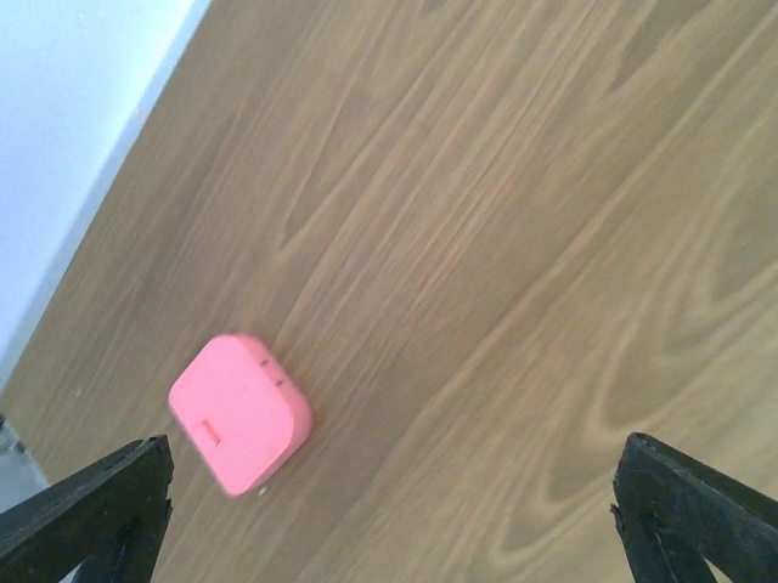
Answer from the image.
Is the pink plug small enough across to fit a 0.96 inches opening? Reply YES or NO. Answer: NO
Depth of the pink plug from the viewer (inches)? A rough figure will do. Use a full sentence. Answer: The distance from the camera to the pink plug comes out to 9 inches.
